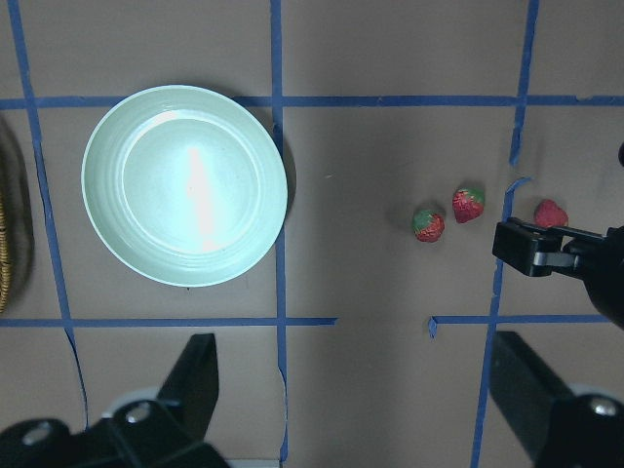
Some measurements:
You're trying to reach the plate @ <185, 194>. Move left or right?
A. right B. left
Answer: B. left
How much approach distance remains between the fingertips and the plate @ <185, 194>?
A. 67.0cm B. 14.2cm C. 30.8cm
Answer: C. 30.8cm
